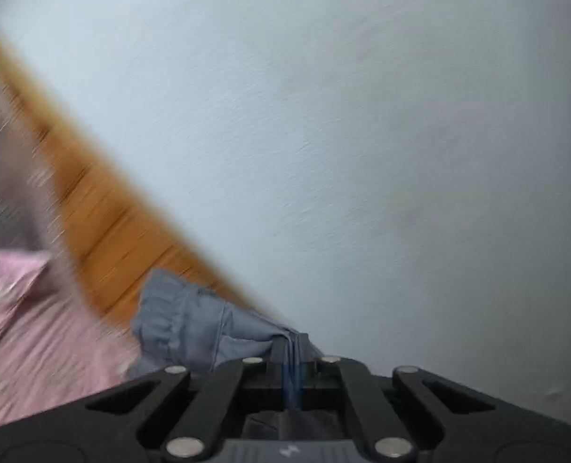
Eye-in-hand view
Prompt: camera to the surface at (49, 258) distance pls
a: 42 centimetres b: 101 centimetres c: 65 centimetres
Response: a

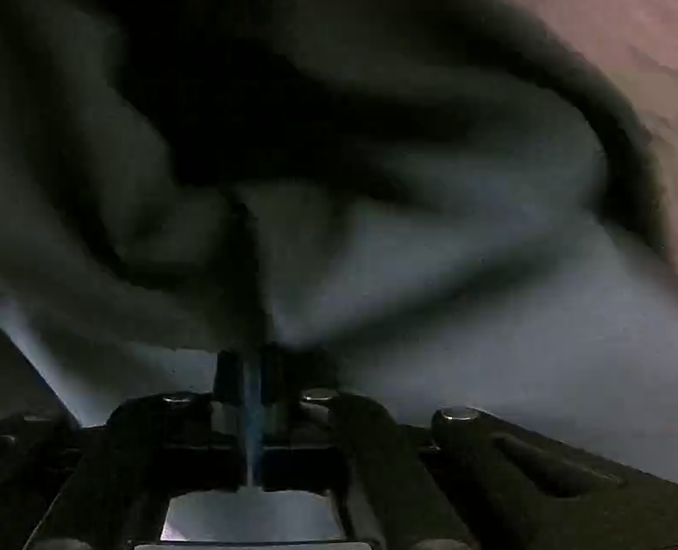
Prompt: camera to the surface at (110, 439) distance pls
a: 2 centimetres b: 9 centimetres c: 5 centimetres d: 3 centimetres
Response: b

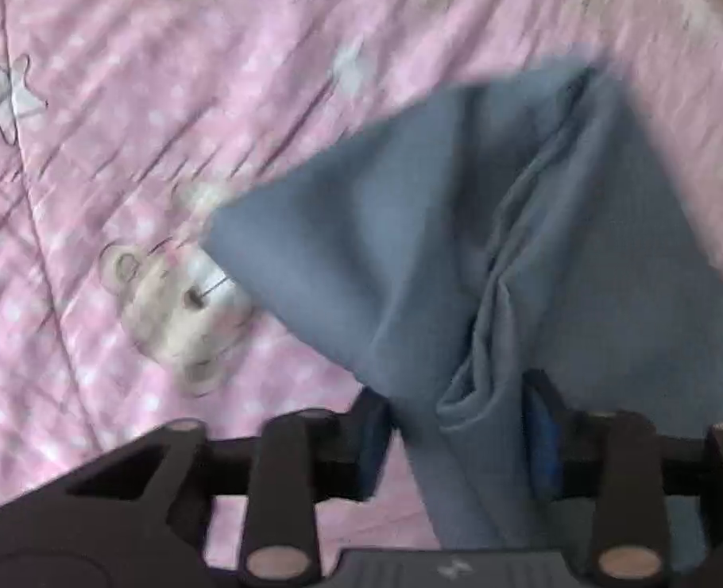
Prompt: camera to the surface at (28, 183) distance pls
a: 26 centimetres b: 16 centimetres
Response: b

